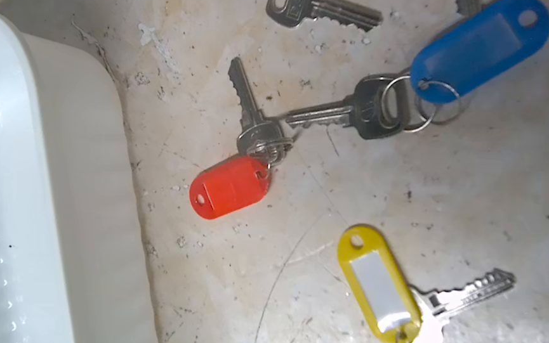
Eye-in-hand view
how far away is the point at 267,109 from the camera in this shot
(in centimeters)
The camera is 20.1 centimeters from the point at 267,109.

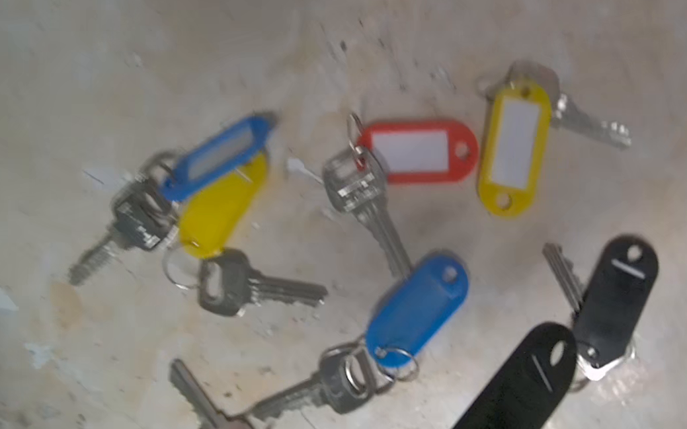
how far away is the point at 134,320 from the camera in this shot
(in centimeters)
The camera is 20.4 centimeters from the point at 134,320.

